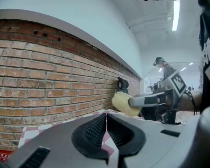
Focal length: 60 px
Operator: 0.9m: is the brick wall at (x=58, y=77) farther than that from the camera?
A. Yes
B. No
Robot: B
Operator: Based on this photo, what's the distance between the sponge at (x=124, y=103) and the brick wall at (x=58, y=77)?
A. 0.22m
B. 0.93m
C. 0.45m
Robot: C
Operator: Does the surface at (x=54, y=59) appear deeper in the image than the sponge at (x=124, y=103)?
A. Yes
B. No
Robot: A
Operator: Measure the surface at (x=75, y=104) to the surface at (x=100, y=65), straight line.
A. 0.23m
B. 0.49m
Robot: B
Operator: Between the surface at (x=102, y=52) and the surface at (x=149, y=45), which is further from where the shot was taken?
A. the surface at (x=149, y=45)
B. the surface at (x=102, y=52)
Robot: A
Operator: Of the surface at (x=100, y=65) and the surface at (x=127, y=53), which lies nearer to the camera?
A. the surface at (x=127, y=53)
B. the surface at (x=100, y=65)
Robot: B
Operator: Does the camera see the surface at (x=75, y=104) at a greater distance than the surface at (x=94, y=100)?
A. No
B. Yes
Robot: A
